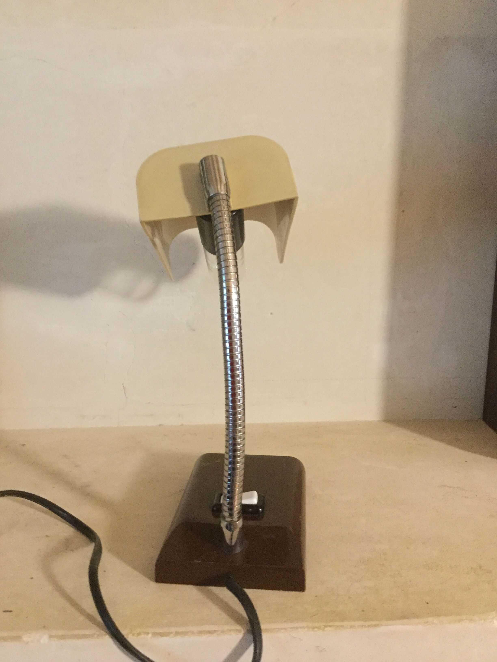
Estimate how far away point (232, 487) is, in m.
0.34
